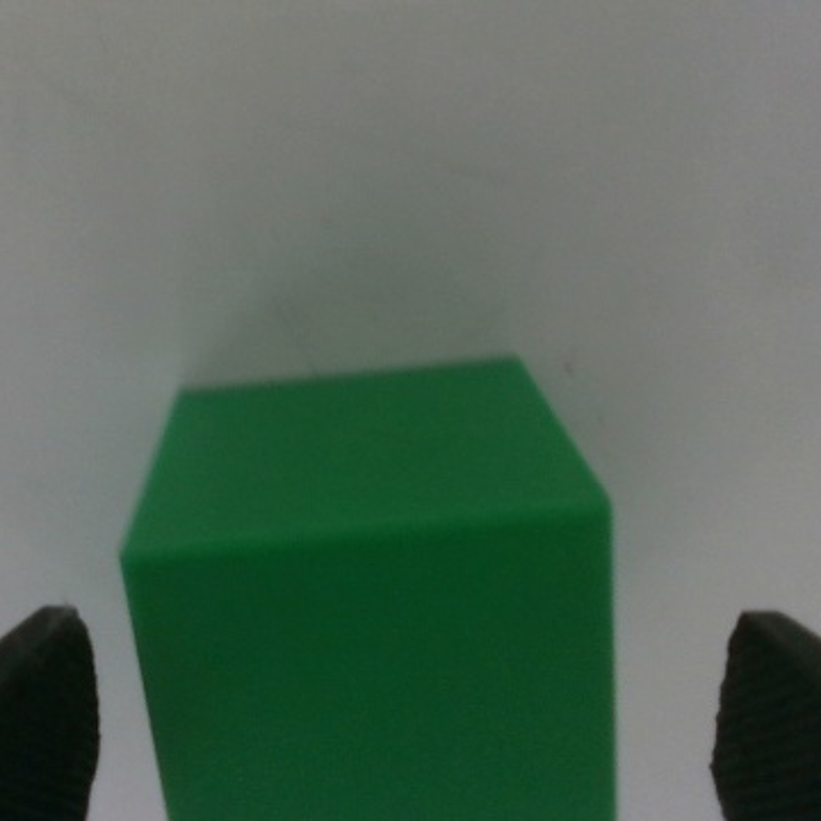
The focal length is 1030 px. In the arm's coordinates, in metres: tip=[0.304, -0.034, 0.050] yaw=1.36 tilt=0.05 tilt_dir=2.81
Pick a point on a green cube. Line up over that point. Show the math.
Green cube: pixel (368, 596)
Going straight down, the gripper lands at: (412, 685)
Offset right in the picture ~ -0.006 m
Offset up in the picture ~ 0.016 m
Picture right, in the arm's axes = (cos(yaw), sin(yaw)) = (cos(1.36), sin(1.36)) = (0.209, 0.978)
Picture up, in the arm's axes = (-sin(yaw), cos(yaw)) = (-0.978, 0.209)
Move = offset right * picture right + offset up * picture up = -0.006 * (0.209, 0.978) + 0.016 * (-0.978, 0.209) = (-0.017, -0.003) m
Goal = tip + move = (0.304, -0.034) + (-0.017, -0.003) = (0.287, -0.037) m
Distance to move = sqrt((-0.017)**2 + (-0.003)**2) = 0.017 m
Lined up already (within 0.02 m)? 0.017 < 0.02, so yes
